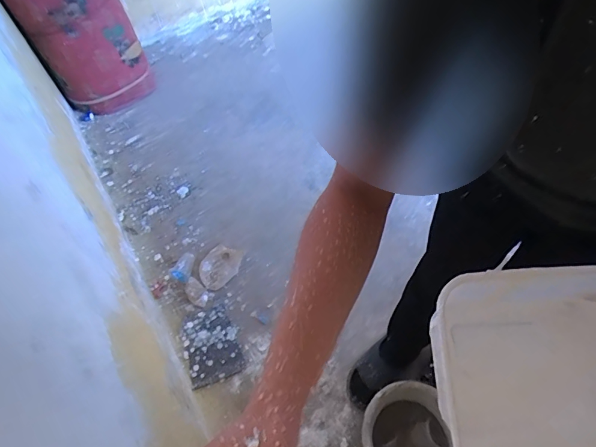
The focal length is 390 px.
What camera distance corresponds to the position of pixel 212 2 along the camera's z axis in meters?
2.031

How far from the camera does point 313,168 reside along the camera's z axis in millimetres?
1551

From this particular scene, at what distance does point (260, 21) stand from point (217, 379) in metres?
1.845

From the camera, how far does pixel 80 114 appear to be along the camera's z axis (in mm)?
1637

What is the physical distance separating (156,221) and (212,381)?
0.610 m

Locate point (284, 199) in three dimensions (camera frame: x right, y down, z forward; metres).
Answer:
(-0.051, -0.089, 1.479)

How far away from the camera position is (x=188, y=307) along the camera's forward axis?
49.82 inches

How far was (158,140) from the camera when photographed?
1.628m

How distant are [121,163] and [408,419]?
4.405ft

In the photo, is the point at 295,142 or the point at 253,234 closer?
the point at 253,234

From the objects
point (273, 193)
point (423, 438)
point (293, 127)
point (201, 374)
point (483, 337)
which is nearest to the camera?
point (483, 337)

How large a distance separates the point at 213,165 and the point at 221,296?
22.30 inches

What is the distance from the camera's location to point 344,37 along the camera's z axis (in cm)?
218.8

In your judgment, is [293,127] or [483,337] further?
[293,127]

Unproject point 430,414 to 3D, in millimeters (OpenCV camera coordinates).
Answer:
(348, 502, 1037)

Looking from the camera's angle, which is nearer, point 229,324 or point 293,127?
point 229,324

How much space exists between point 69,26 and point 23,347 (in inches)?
47.23

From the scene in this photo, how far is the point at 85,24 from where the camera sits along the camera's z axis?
1.376 m

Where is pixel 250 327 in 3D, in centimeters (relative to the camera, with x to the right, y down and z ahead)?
(-14.7, 32.5, 123.1)

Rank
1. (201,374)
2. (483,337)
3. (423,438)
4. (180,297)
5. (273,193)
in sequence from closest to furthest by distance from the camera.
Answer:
1. (483,337)
2. (423,438)
3. (201,374)
4. (180,297)
5. (273,193)

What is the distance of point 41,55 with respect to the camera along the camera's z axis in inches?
53.63

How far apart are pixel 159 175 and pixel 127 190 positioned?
0.133 metres

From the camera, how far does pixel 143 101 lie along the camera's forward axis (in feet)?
5.771
